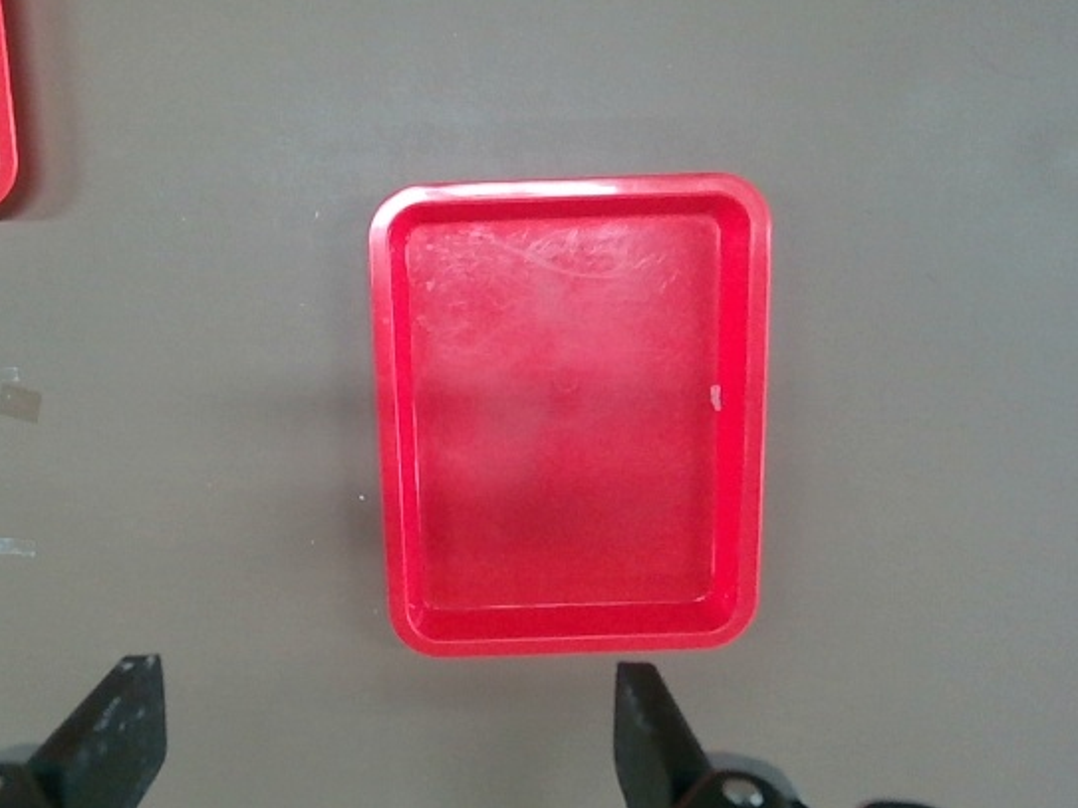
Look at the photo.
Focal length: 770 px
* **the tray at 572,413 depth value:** 55 cm
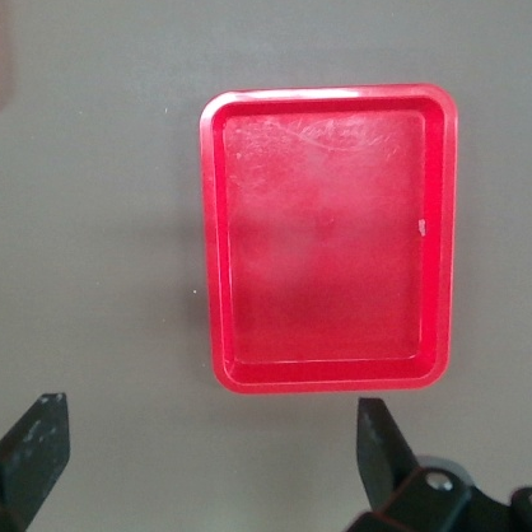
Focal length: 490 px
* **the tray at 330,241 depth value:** 55 cm
